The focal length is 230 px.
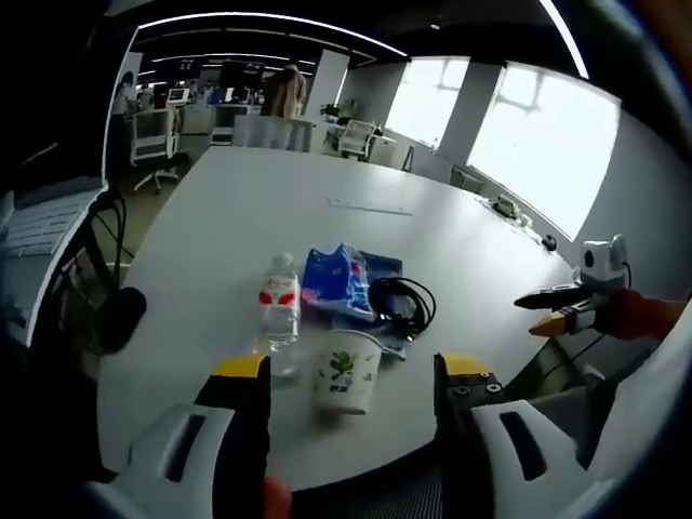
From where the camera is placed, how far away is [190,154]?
253.6 centimetres

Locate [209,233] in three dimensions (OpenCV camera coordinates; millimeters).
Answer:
(-276, -47, 375)

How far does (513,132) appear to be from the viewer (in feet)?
6.589

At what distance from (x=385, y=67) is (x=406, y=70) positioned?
2.943 feet

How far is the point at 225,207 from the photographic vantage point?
46.0 centimetres

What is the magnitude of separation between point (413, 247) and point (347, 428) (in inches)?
17.65

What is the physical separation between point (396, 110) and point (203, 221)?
4666 millimetres

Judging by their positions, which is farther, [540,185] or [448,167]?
[540,185]

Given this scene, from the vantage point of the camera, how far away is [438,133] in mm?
3074

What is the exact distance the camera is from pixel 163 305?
0.228 m

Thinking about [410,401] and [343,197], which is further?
[343,197]

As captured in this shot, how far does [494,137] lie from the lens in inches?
88.93

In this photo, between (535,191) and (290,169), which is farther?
(535,191)

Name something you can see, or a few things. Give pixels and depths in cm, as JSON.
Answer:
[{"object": "wide white table", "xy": [238, 216], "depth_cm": 44.5}, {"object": "bottle", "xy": [279, 314], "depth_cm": 23.9}]

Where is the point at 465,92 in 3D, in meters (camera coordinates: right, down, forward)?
(1.657, -2.432, 2.405)

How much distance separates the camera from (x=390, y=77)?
12.723 ft

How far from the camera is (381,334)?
1.009 ft

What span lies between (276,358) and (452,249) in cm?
56.0
